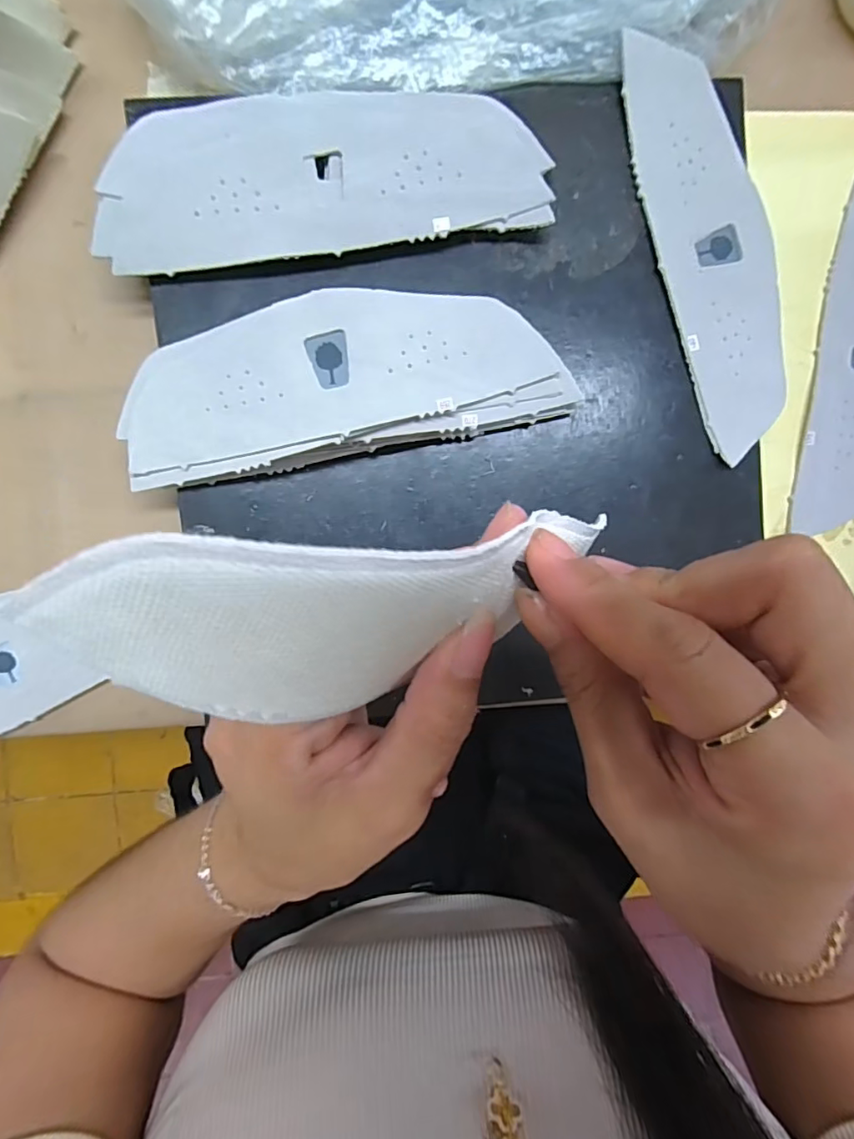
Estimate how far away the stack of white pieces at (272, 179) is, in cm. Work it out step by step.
Edges: (94, 221), (553, 161)
True span ~ 21.2 cm
Apparent span = sqrt((553 - 94)**2 + (221 - 161)**2) = 463 px
Focal length ~ 530 px
Distance from the camera = focal length * true span / apparent span = 530 * 21.2 / 463 = 24.3 cm
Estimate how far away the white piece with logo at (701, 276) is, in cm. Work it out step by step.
Edges: (627, 30), (746, 456)
True span ~ 21.9 cm
Apparent span = sqrt((746 - 627)**2 + (456 - 30)**2) = 442 px
Distance from the camera = focal length * true span / apparent span = 530 * 21.9 / 442 = 26.3 cm
